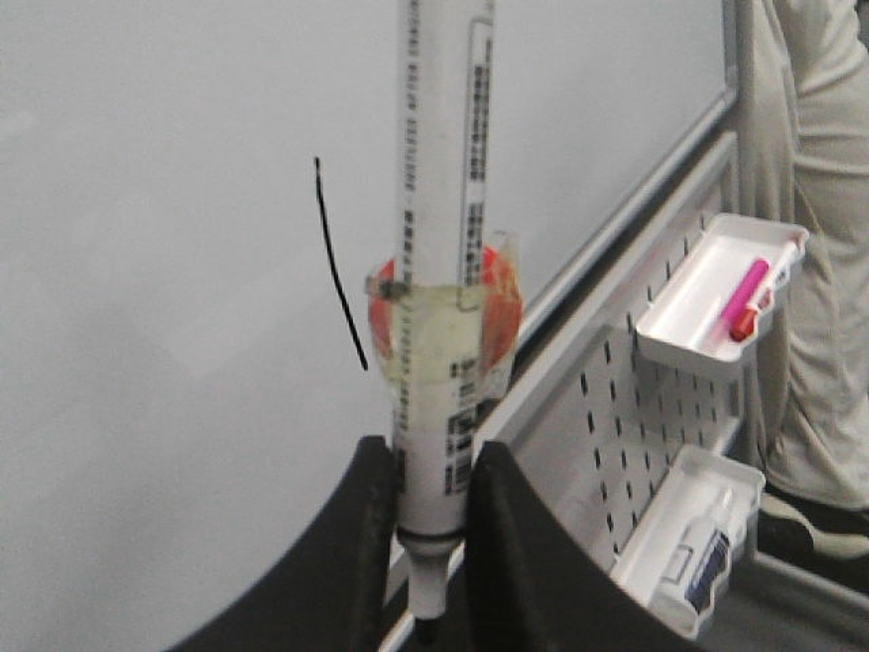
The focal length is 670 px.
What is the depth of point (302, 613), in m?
0.066
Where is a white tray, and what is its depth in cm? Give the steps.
Position in the image: (674, 332)
Edges: (679, 265), (770, 320)
Apparent size = √((770 − 679)² + (320 − 265)²) = 106 px
Actual size ≈ 9.6 cm
Depth = focal length × actual size / apparent size = 670 × 9.6 / 106 = 60.7 cm
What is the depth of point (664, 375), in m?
0.666
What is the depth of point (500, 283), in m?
0.111
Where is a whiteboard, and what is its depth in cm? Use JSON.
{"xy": [188, 397], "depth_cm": 25.4}
